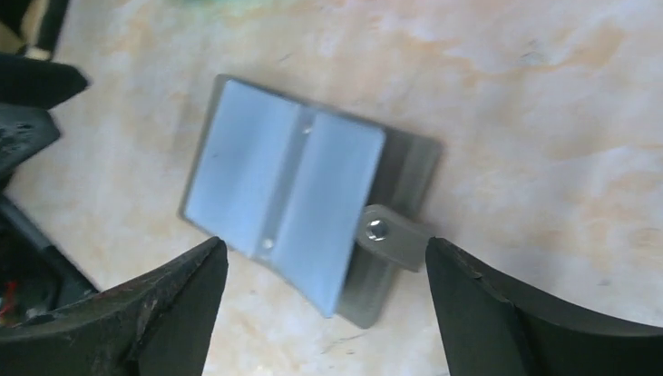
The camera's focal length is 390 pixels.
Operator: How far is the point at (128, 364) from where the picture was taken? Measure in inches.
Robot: about 3.1 inches
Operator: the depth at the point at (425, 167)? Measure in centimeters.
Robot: about 19.8 centimeters
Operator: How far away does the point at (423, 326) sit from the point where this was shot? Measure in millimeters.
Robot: about 196 millimeters
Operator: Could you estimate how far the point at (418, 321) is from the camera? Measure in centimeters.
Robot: about 19.7 centimeters
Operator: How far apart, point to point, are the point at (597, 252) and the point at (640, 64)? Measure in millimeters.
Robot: about 78 millimeters
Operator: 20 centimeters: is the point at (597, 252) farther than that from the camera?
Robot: no
